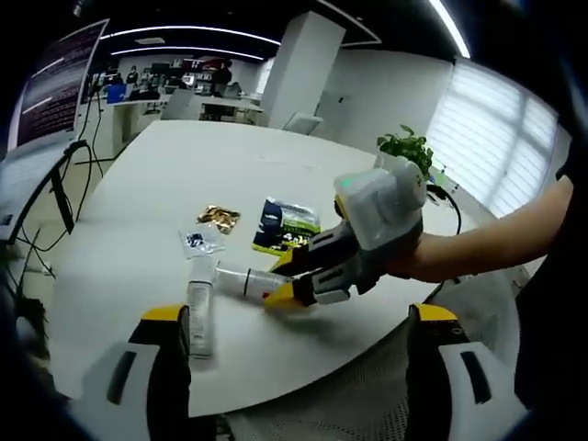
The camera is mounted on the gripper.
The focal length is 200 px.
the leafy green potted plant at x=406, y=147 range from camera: 923 millimeters
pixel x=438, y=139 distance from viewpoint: 1880 millimeters
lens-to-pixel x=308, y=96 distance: 2700 millimeters
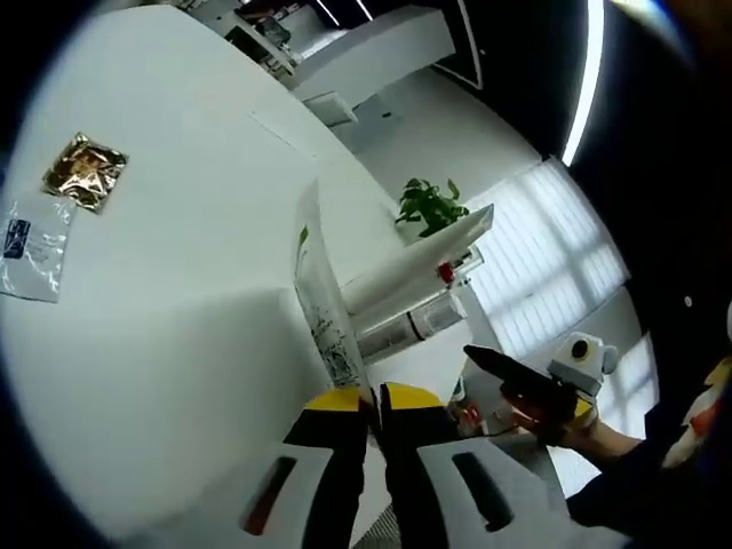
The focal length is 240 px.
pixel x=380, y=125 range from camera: 2924 millimeters
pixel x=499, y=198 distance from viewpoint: 2268 millimeters
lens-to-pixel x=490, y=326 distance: 2166 millimeters
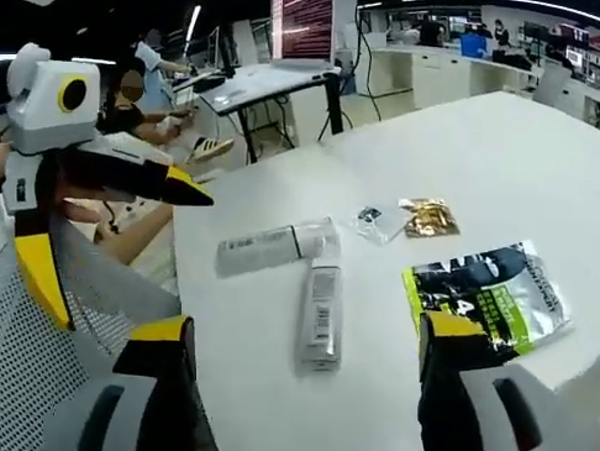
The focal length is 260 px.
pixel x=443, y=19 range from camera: 3422 millimeters
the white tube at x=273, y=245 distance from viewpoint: 261 millimeters
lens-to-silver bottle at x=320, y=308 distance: 188 millimeters
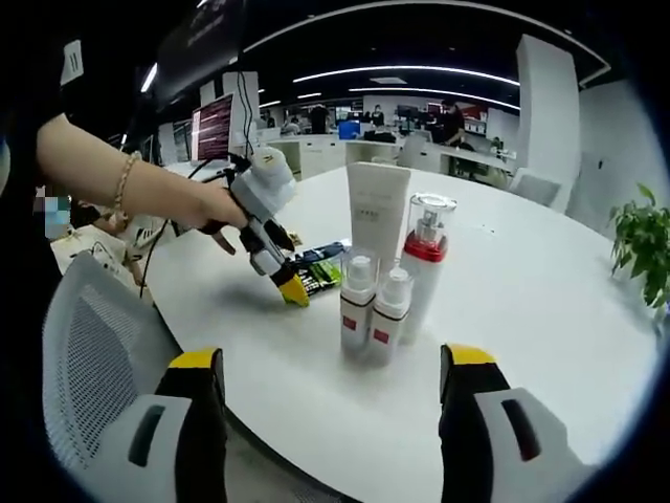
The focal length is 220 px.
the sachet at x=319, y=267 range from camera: 370 millimeters
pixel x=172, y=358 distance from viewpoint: 218 millimeters
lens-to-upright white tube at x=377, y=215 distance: 201 millimeters
